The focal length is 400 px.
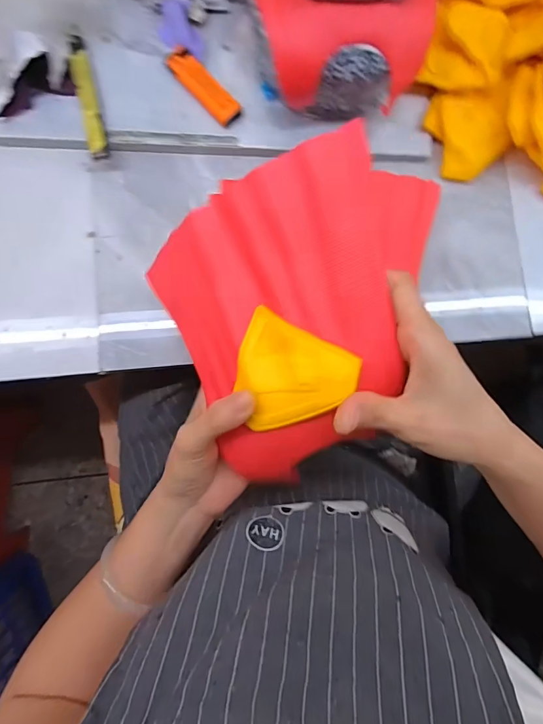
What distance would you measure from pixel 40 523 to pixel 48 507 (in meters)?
0.042

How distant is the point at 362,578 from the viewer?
25.6 cm

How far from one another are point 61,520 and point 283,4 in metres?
1.179

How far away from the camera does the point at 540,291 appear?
38.4cm

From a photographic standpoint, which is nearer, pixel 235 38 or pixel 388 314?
pixel 388 314

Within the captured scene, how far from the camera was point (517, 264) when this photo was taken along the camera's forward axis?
38.5 centimetres

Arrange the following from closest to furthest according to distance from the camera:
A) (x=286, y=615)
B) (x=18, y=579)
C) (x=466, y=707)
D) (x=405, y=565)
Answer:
(x=466, y=707) < (x=286, y=615) < (x=405, y=565) < (x=18, y=579)

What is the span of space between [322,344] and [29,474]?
1052 millimetres

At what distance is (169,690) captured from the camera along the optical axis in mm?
220

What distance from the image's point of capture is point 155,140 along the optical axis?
0.361 meters

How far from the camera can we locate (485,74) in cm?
35.3

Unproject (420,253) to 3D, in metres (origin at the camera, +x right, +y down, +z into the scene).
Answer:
(0.130, -0.095, 0.344)

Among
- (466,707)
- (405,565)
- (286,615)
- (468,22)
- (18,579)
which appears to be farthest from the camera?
(18,579)

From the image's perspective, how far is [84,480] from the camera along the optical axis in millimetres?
1119

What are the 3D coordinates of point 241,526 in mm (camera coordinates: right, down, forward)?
(-21, 120, 302)

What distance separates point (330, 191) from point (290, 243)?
37 mm

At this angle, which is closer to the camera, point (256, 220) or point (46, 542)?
point (256, 220)

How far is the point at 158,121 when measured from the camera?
36.0 cm

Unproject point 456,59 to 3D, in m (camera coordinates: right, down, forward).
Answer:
(0.171, -0.278, 0.355)

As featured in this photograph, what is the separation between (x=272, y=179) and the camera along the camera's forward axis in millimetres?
230

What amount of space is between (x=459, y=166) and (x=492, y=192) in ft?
0.145

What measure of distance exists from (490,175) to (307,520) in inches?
14.30
